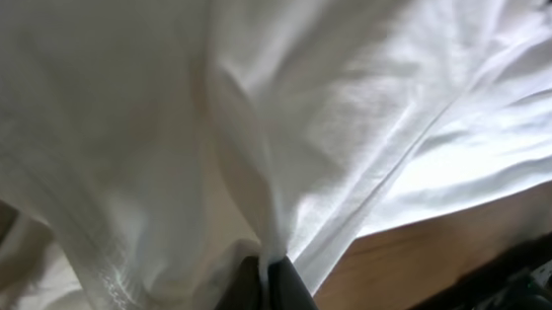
the surface at (519, 26) z distance from camera (inches) = 9.6
Distance (the surface at (519, 26), the surface at (287, 65)) (inches) = 7.6
deeper of the surface at (498, 142) and the surface at (205, 19) = surface at (498, 142)
depth reading for the surface at (551, 221) (inches) = 19.3
range the surface at (498, 142) to the surface at (411, 60) (inches) = 5.6
the surface at (425, 199) depth (from camera) (inches) = 10.8
distance the surface at (205, 19) to the surface at (425, 199) (inches) = 8.8
the surface at (411, 60) depth beyond the surface at (287, 65) (inches) = 1.5
